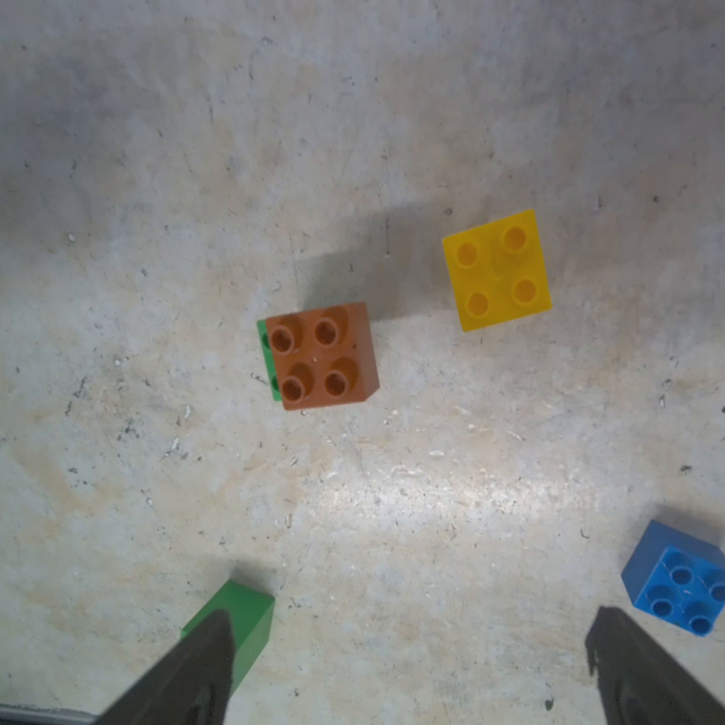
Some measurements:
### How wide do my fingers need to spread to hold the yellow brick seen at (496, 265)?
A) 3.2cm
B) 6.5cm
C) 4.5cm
A)

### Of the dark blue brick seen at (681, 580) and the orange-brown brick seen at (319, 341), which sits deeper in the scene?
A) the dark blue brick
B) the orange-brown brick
A)

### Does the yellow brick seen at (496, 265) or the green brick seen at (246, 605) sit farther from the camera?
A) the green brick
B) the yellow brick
A)

